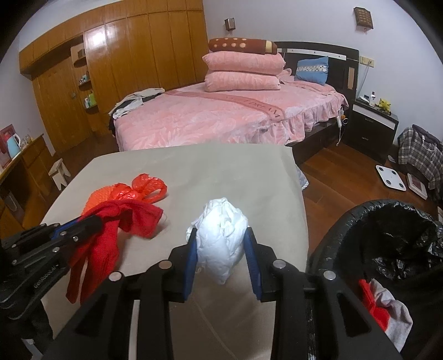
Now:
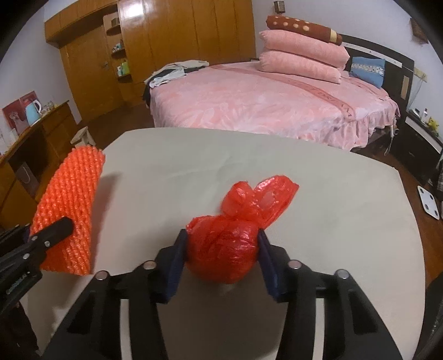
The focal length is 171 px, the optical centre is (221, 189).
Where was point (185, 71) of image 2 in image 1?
[143, 100]
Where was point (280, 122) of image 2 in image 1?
[202, 135]
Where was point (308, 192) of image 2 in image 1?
[184, 172]
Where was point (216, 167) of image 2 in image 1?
[140, 169]
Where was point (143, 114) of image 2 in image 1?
[110, 143]
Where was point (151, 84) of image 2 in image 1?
[114, 116]
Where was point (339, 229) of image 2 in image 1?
[196, 187]
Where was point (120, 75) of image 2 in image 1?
[87, 106]
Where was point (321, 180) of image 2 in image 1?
[196, 165]
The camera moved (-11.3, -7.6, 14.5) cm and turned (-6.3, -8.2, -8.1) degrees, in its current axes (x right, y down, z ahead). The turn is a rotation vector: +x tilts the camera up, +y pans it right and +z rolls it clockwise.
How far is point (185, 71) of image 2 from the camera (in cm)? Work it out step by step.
Same point in image 1: (143, 100)
Lens distortion: too large to triangulate
Depth by eye ≈ 123.6 cm
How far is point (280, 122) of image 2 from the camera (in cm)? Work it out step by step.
Same point in image 1: (202, 135)
Lens distortion: too large to triangulate
Depth by eye ≈ 42.3 cm
